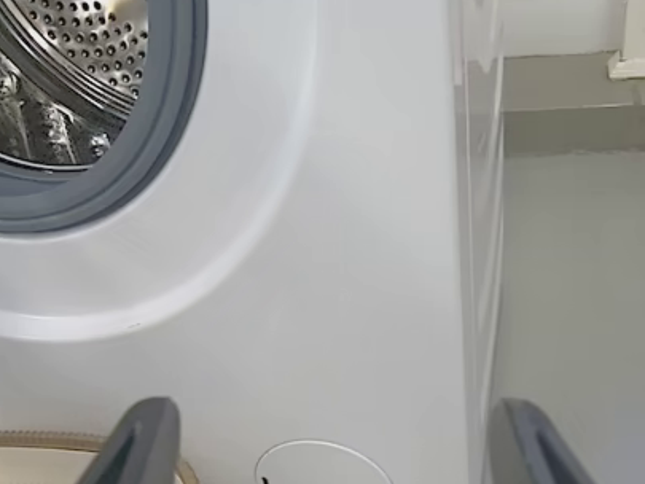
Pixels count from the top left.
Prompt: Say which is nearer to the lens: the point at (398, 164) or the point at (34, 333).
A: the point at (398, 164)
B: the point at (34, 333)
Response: A

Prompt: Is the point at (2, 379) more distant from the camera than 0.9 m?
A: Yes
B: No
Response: B

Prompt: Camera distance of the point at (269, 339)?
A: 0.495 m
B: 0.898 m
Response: A

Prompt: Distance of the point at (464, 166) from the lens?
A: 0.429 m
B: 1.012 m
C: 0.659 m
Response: A

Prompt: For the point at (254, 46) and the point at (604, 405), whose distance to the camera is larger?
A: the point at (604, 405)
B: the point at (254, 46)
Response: A

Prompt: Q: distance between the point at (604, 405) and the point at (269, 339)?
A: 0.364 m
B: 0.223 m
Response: A

